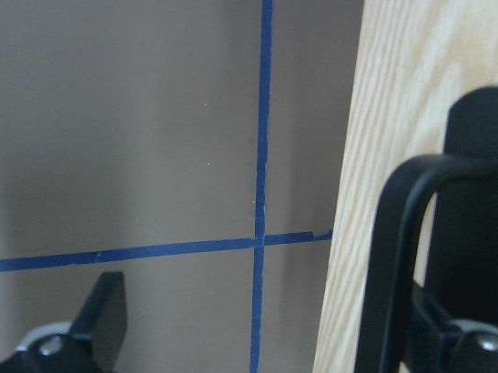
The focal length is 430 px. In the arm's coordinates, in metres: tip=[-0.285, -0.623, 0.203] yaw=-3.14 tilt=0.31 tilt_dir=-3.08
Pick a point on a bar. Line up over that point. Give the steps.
Bar: at (397, 273)
Spot straight below the gripper: (165, 186)
Error right in the image ~ 0.029 m
Error up in the image ~ 0.017 m (as if seen from straight overhead; perspective puts the point's pixel below the landing spot)
Image right, in the arm's axes = (cos(yaw), sin(yaw)) = (cos(-3.14), sin(-3.14)) = (-1.000, -0.002)
Image up, in the arm's axes = (-sin(yaw), cos(yaw)) = (0.002, -1.000)
Move = error right * image right + error up * image up = 0.029 * (-1.000, -0.002) + 0.017 * (0.002, -1.000) = (-0.029, -0.017) m
Goal = tip + move = (-0.285, -0.623) + (-0.029, -0.017) = (-0.314, -0.640) m
Distance to move = sqrt((-0.029)**2 + (-0.017)**2) = 0.034 m
Lined up before the move (within 0.02 m)? 0.034 >= 0.02, so no
